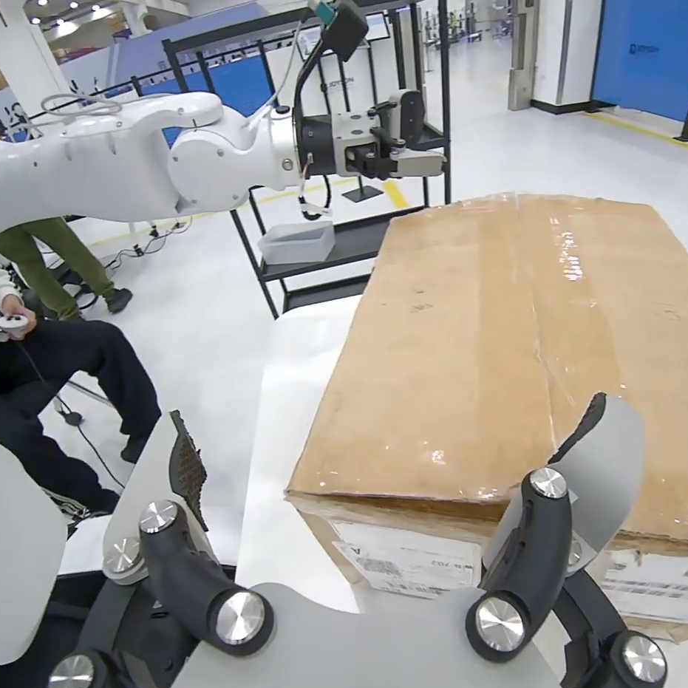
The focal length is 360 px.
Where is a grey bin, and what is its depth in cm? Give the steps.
Location: (295, 244)
Edges: (259, 248), (334, 239)
Apparent size = √((334 - 259)² + (248 - 239)²) = 76 px
True size ≈ 28.9 cm
Depth = focal length × true size / apparent size = 360 × 28.9 / 76 = 136.9 cm
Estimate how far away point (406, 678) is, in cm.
5.2
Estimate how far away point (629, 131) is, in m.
2.962
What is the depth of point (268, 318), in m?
1.781
